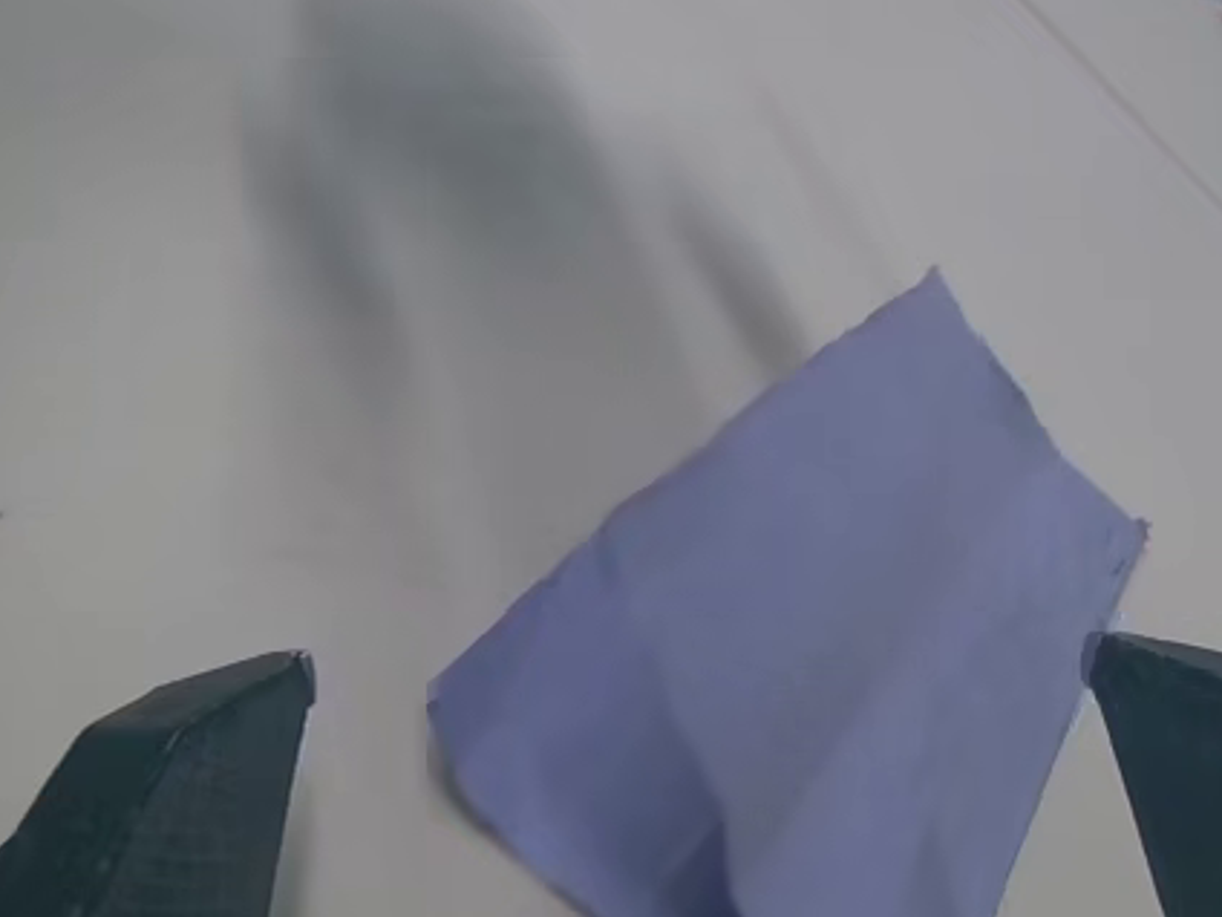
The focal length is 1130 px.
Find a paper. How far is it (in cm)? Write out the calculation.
Position in the image: (828, 667)
Edges: (649, 486), (1011, 866)
Span in the image = √((1011 - 649)² + (866 - 486)²) = 525 px
Real span ≈ 7.1 cm
Distance from the camera = focal length · real span / span in the image = 1130 · 7.1 / 525 = 15.3 cm
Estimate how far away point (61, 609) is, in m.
0.122
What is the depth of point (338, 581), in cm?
13.7
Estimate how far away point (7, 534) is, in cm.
12.6
